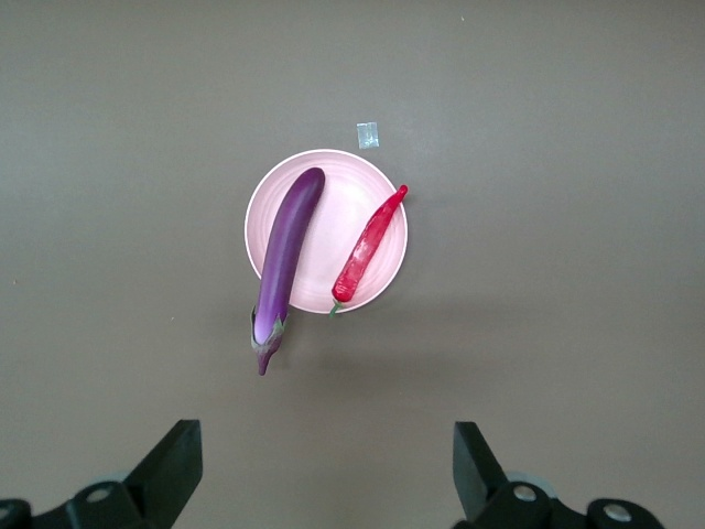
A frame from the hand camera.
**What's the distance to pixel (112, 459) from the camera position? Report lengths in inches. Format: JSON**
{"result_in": 23.3}

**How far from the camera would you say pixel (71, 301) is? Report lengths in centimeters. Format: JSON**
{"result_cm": 56.7}

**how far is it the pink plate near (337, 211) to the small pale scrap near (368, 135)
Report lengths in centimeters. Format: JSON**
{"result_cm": 9.8}

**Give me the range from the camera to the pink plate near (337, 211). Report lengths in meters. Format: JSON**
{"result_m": 0.521}

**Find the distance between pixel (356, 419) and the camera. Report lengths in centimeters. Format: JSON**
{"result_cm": 56.4}

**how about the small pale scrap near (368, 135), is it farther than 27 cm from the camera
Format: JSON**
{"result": true}

